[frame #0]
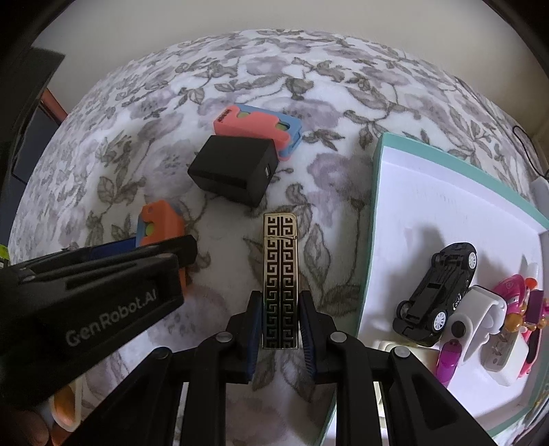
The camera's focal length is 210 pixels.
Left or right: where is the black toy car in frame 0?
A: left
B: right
B
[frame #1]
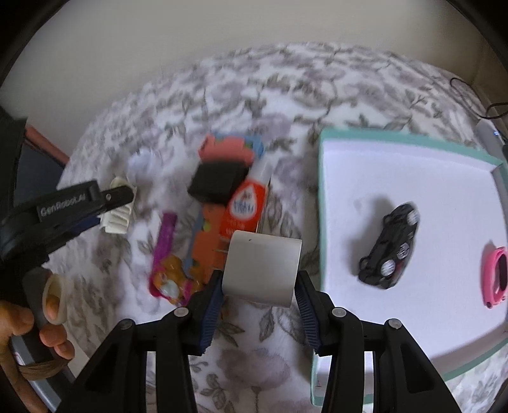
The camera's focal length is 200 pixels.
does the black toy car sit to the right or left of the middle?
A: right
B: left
A
